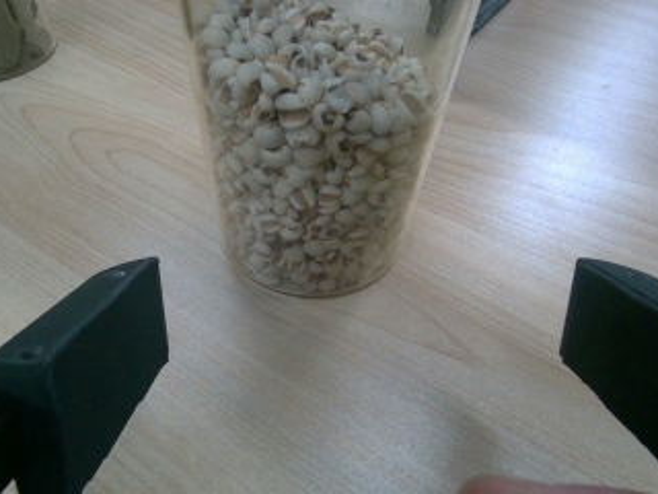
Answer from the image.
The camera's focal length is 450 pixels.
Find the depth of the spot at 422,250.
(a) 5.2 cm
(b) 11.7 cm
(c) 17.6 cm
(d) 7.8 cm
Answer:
c
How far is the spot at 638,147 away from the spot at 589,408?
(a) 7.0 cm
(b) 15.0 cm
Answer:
b
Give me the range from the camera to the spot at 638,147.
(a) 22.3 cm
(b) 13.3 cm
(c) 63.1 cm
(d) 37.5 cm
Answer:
a
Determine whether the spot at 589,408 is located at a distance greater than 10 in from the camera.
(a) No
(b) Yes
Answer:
a
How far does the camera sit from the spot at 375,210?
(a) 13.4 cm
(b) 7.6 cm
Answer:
a
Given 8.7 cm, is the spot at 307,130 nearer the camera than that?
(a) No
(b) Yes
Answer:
a
